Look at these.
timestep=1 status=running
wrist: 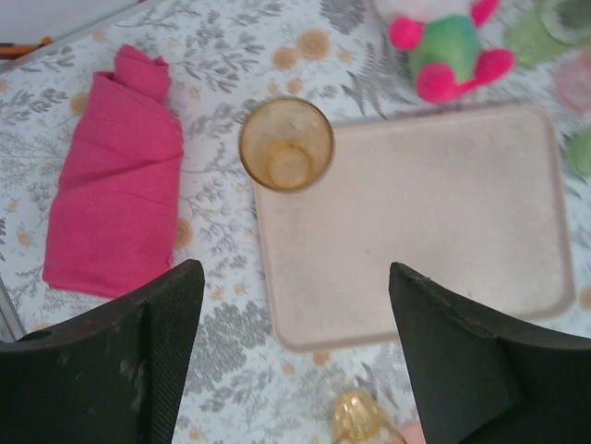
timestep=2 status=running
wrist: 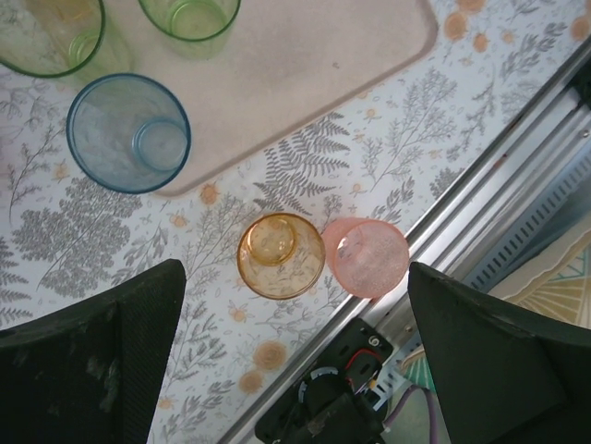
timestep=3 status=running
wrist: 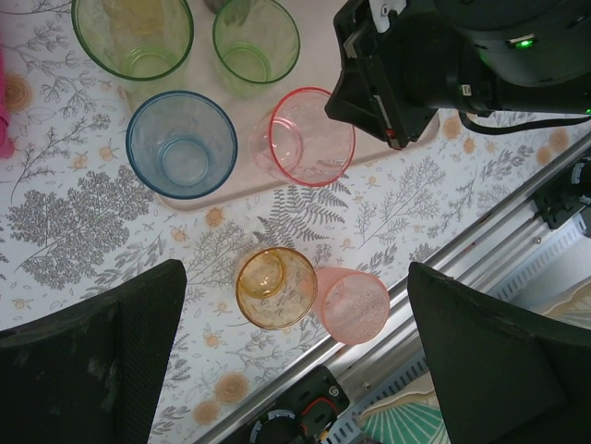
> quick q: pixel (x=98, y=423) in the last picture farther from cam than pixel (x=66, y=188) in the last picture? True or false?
false
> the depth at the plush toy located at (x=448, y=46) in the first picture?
391 millimeters
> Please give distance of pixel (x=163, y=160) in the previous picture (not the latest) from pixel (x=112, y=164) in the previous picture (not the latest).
89 millimeters
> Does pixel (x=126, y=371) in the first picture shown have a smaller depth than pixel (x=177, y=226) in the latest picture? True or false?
true
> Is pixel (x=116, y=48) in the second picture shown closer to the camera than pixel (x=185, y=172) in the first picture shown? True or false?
true
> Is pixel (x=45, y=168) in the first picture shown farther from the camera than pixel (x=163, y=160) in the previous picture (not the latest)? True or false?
true
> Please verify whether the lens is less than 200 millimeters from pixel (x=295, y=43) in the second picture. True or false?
false
